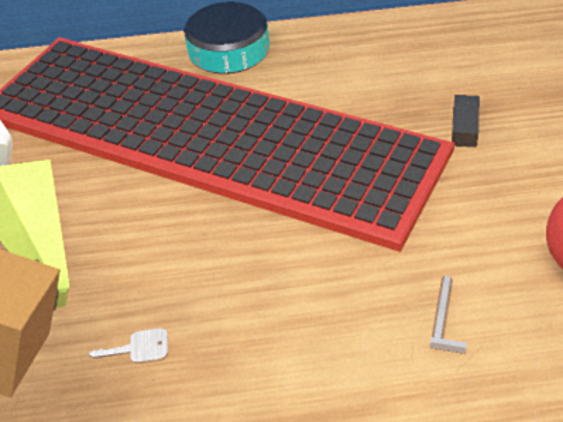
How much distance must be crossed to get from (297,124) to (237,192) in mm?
94

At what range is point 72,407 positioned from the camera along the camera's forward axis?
59.6 cm

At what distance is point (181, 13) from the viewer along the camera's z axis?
1176 millimetres

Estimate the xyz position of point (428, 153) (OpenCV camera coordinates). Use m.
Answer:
(0.127, -0.050, 0.726)

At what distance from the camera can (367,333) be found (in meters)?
0.619

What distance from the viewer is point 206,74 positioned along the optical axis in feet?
2.800

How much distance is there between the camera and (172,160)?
2.443 ft

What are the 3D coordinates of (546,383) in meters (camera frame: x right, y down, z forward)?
(0.185, 0.120, 0.578)

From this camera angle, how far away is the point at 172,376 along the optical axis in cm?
60.7

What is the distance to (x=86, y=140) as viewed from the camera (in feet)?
2.537

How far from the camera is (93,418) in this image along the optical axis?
0.588 meters
